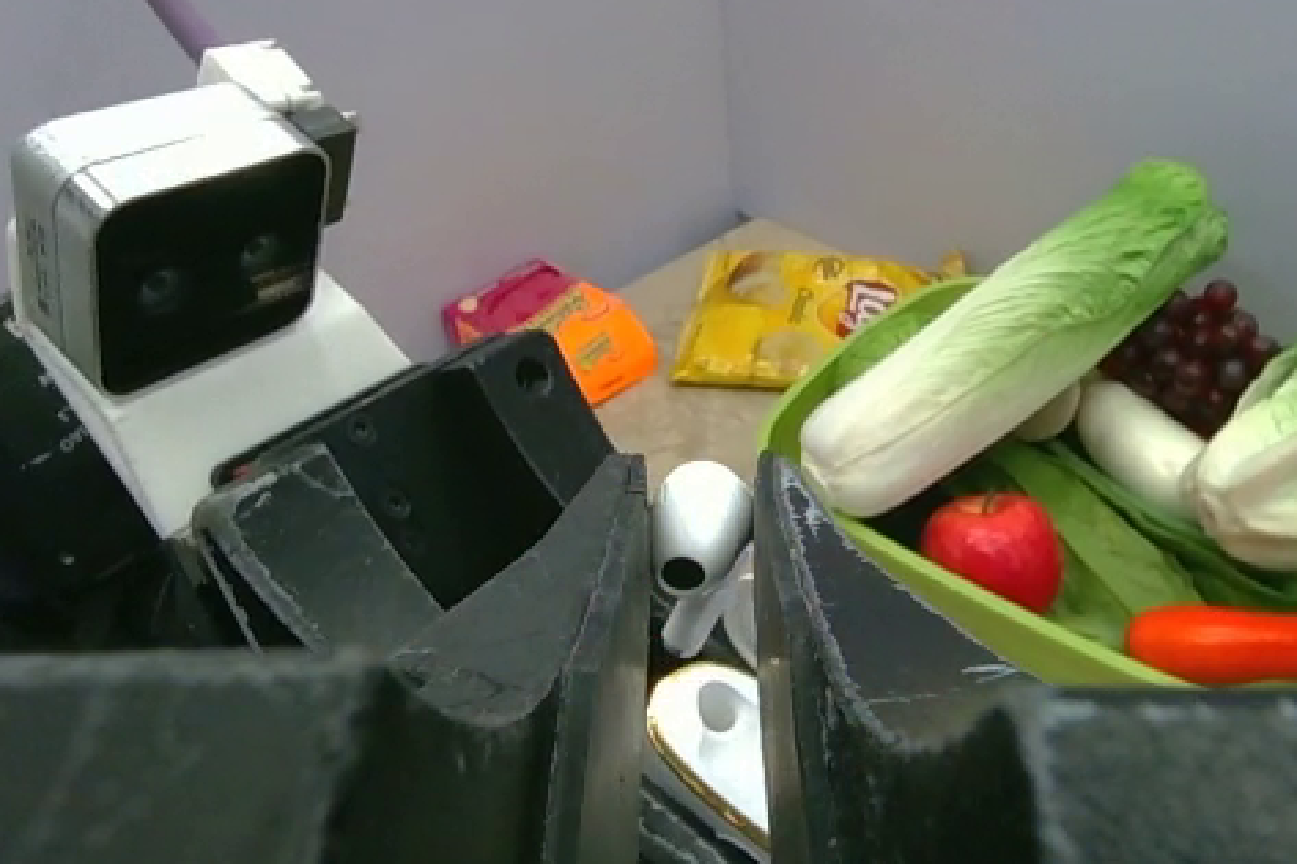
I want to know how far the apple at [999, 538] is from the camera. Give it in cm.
57
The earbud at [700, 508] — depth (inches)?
6
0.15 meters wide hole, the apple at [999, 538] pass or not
Yep
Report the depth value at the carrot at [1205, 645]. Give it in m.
0.51
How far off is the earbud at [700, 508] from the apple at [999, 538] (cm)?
47
